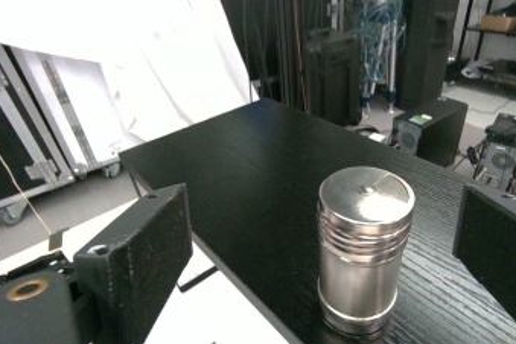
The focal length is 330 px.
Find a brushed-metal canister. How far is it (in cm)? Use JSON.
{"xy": [364, 248], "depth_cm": 13.3}
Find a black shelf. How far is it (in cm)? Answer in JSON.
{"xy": [274, 183], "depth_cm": 28.6}
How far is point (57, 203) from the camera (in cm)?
173.1
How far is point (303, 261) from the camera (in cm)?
21.4
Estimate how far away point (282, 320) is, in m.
0.181
